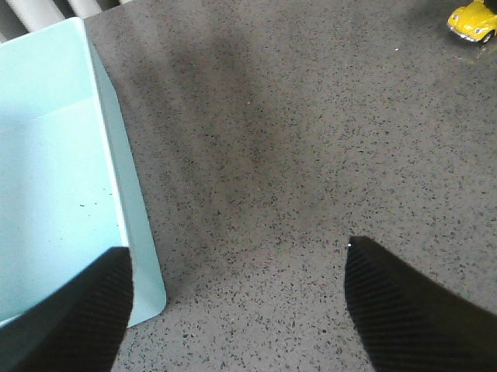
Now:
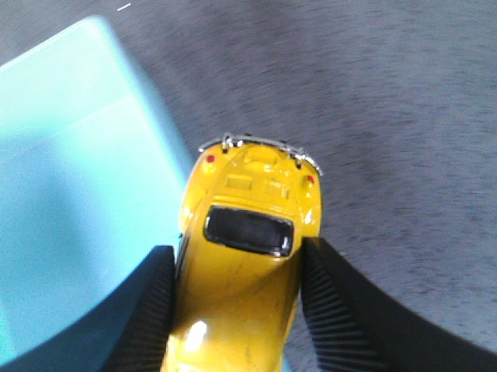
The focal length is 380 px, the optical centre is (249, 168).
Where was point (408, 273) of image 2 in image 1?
[265, 228]
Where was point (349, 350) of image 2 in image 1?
on the gripper
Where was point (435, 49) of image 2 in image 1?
[307, 79]
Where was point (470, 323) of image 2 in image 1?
[312, 267]
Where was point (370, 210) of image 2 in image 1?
[243, 182]
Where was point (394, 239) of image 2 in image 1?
[258, 202]
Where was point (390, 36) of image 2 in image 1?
[276, 71]
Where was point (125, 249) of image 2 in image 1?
[37, 211]
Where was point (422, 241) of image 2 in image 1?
[280, 204]
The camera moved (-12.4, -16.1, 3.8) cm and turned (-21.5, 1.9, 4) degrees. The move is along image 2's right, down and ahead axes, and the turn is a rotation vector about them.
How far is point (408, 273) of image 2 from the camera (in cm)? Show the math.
Same point in image 1: (265, 228)
Lens distortion: small
With the camera's turn undone = (265, 228) rotated by (21.5, -1.9, -4) degrees = (251, 83)
Parallax in y = 83 − 273 = -190 px
Pixels from centre = 83 − 168 = -85 px
Depth = (focal length × move down − pixels from centre × move ahead) ÷ parallax = (380 × (-16.1) − (-85) × 3.8) ÷ (-190) = (-6118 − (-323)) ÷ (-190) = -5795 ÷ (-190) = 30.5 cm
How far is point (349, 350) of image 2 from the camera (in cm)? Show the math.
Same point in image 1: it moves with the camera, so can't triangulate
Depth ≈ 8.0 cm
